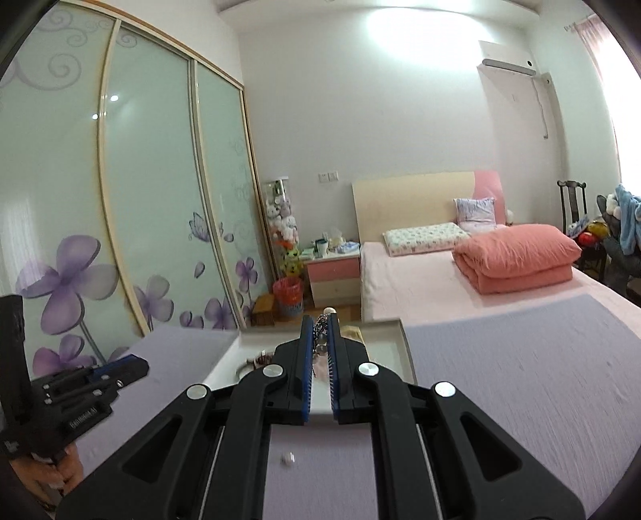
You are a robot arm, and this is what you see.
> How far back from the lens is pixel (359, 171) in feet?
7.0
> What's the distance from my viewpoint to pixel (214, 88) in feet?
5.1
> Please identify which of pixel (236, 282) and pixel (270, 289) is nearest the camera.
pixel (236, 282)
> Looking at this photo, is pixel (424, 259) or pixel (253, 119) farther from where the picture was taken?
pixel (253, 119)
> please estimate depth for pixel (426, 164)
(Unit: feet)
6.6
